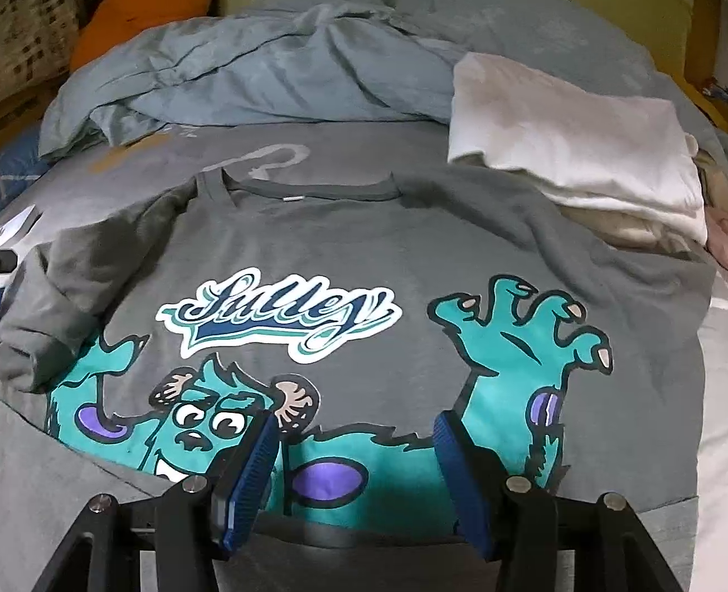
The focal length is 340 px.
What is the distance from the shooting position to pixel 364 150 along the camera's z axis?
0.358 m

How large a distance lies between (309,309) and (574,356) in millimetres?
151

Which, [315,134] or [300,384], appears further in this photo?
[315,134]

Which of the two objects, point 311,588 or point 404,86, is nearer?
point 311,588

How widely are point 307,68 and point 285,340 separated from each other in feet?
1.386

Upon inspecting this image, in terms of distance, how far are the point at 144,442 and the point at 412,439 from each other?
5.04 inches

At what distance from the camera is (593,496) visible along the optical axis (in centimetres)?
11.0

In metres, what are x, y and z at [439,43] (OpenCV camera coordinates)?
(0.106, -0.356, 0.375)

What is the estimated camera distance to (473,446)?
3.53 inches

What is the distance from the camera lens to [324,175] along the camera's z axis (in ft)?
1.036

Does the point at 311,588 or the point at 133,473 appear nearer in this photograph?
the point at 311,588

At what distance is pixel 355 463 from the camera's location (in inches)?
5.11

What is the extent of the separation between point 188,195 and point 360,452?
0.911ft

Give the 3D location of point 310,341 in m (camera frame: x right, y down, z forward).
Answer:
(-0.027, 0.023, 0.174)

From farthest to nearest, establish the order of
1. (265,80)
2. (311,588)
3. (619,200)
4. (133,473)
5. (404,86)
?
(265,80)
(404,86)
(619,200)
(133,473)
(311,588)

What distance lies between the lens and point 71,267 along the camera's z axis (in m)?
0.163

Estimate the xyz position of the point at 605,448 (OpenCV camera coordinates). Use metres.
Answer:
(0.120, 0.071, 0.125)

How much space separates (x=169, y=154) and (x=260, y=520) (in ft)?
1.526

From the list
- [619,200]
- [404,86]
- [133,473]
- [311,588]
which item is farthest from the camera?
[404,86]

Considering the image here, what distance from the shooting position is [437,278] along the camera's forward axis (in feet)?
0.662

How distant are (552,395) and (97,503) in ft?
0.617

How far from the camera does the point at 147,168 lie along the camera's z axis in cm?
36.8

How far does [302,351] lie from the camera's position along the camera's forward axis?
17.0 cm
